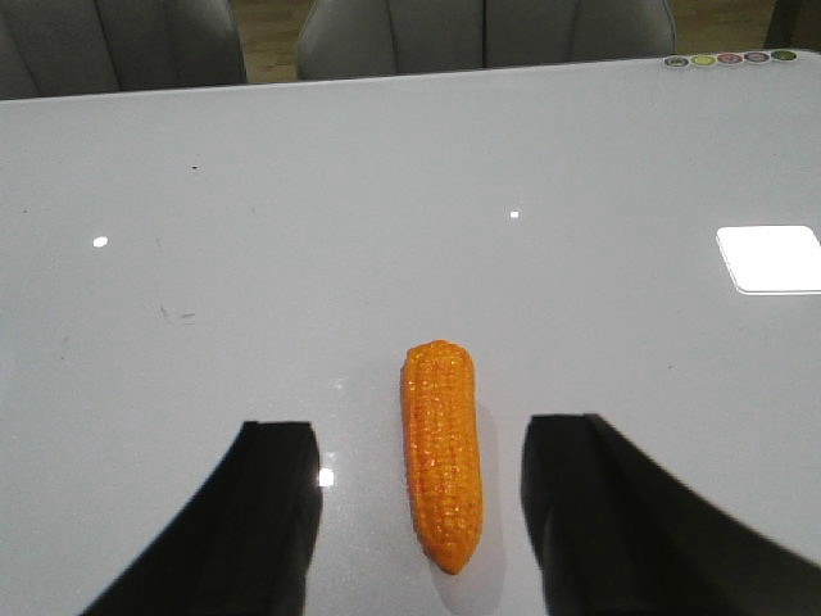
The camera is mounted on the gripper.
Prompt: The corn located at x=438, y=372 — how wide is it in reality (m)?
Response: It measures about 0.039 meters.

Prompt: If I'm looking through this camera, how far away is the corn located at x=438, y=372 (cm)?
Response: It's 37.4 centimeters away.

